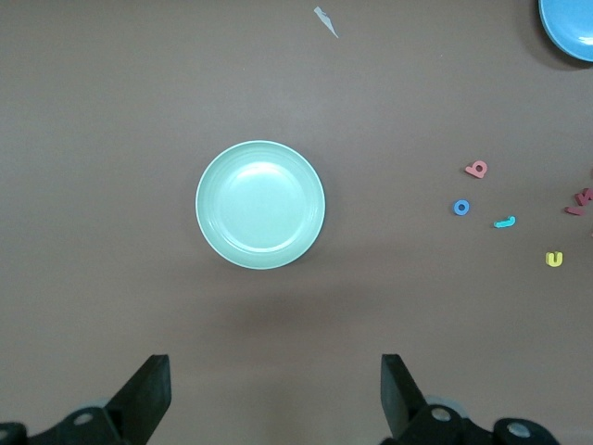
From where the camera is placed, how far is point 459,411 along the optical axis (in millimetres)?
632

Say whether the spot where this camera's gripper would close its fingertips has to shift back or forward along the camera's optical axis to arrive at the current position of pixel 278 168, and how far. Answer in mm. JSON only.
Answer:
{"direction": "forward", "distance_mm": 396}

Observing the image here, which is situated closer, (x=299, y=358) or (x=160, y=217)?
(x=160, y=217)

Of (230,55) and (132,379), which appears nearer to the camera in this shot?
(132,379)

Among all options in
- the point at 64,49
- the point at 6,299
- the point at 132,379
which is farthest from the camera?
the point at 6,299

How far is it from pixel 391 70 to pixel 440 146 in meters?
0.140

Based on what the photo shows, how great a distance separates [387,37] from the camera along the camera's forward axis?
0.545m

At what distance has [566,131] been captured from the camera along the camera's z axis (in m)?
0.573

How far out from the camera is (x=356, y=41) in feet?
1.786

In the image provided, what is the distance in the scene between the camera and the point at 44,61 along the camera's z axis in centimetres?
53.5

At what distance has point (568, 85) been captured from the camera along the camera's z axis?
0.564 metres

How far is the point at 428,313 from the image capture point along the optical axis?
1.994ft

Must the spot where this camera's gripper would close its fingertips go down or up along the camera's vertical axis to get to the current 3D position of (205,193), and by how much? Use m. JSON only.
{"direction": "up", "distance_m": 0.113}

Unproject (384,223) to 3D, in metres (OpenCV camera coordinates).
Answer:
(0.139, -0.004, 0.585)

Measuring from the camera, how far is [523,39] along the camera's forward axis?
1.810 feet

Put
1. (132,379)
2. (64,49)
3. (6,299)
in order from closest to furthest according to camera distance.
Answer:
1. (132,379)
2. (64,49)
3. (6,299)

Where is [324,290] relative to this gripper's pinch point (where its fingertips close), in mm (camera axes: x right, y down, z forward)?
(52, 44, 432)

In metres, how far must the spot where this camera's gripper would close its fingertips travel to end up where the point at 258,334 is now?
0.459

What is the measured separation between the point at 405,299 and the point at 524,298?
0.683ft

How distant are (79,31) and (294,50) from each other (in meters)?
0.321

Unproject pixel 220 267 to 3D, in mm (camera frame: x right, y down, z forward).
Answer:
(-128, 67, 586)

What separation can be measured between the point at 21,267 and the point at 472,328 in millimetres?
756

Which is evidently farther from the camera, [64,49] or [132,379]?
[64,49]

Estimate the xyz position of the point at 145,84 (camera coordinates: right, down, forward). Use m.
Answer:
(-0.234, -0.216, 0.544)

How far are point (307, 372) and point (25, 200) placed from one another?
53.5 centimetres

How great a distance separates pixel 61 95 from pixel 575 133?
2.660 feet

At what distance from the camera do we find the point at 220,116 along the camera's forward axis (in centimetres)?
55.4
